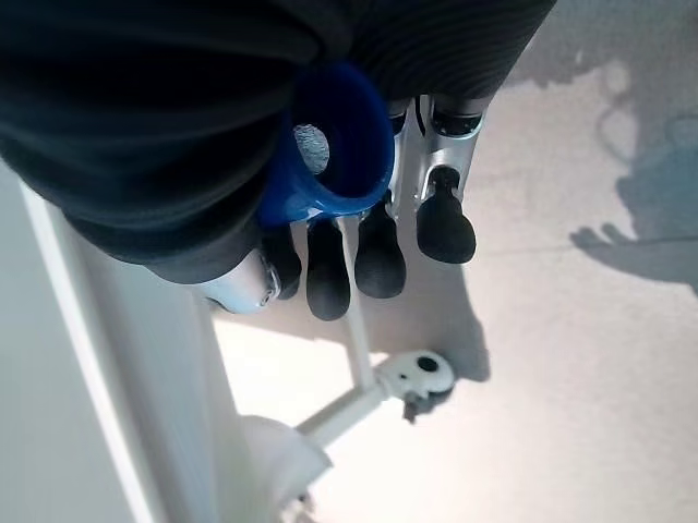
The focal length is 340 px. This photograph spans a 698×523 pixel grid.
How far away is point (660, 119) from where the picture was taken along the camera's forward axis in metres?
0.38

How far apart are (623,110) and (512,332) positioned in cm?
32.9

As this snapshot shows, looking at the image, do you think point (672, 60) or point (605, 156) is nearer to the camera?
point (672, 60)

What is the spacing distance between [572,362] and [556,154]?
30.2cm

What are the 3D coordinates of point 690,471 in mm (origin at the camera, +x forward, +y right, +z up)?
(461, 493, -267)

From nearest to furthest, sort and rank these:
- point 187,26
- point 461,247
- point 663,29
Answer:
point 187,26
point 461,247
point 663,29

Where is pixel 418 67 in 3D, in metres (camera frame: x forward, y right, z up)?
(0.085, 0.021, 0.052)

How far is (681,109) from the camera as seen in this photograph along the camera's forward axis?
364 millimetres

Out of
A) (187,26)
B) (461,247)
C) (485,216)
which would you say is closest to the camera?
(187,26)

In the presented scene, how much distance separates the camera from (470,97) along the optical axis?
0.10m

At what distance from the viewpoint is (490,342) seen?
0.59m

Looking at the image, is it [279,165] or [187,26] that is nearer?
[187,26]

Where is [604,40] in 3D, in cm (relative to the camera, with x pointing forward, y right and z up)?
(38.6, 30.8, 26.7)

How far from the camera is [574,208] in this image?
1.515 ft

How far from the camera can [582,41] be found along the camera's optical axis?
1.309ft

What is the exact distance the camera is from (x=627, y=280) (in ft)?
1.47

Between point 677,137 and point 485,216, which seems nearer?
point 677,137

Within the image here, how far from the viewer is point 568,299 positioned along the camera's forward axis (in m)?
0.50

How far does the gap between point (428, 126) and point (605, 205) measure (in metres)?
0.45

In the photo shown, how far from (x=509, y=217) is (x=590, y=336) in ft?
0.67

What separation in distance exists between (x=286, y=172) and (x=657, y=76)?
0.50m

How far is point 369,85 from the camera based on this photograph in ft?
0.29

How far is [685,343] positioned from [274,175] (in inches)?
22.92
